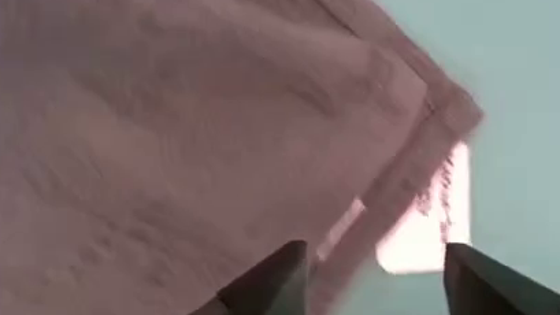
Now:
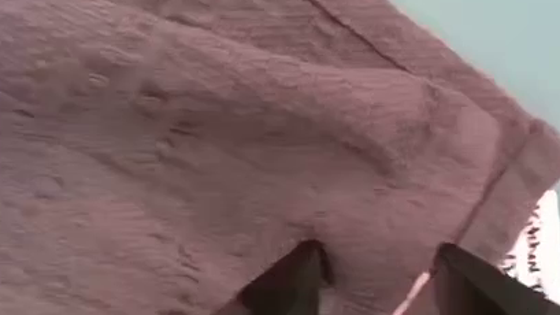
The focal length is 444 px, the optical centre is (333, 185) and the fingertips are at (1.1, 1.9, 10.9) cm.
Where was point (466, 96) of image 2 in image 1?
[401, 60]
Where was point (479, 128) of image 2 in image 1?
[409, 86]
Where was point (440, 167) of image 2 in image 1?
[376, 115]
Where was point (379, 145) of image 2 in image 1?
[329, 93]
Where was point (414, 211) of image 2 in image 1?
[353, 148]
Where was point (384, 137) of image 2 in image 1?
[333, 87]
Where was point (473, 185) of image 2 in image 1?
[400, 131]
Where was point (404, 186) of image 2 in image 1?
[346, 128]
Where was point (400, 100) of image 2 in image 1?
[349, 57]
